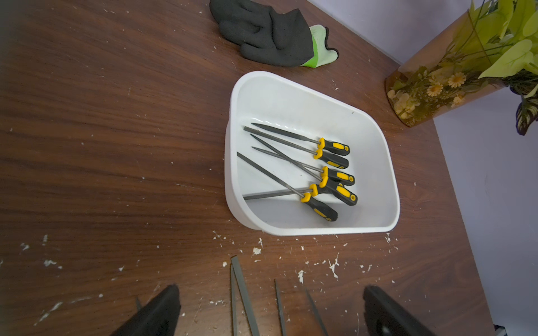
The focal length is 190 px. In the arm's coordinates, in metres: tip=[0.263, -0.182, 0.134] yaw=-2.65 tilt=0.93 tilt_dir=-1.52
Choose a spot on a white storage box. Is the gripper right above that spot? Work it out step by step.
White storage box: at (271, 100)
Spot straight below the gripper: (211, 271)
Error right in the image ≈ 0.044 m
Error up in the image ≈ 0.184 m
Image right, in the arm's axes = (cos(yaw), sin(yaw)) = (cos(-2.65), sin(-2.65)) = (-0.882, -0.472)
Image up, in the arm's axes = (-sin(yaw), cos(yaw)) = (0.472, -0.882)
Move = error right * image right + error up * image up = 0.044 * (-0.882, -0.472) + 0.184 * (0.472, -0.882) = (0.048, -0.183) m
Goal = tip + move = (0.263, -0.182) + (0.048, -0.183) = (0.311, -0.365) m
Distance to move = sqrt(0.048^2 + (-0.183)^2) = 0.189 m
Lined up (within 0.02 m)? 0.189 >= 0.02, so no
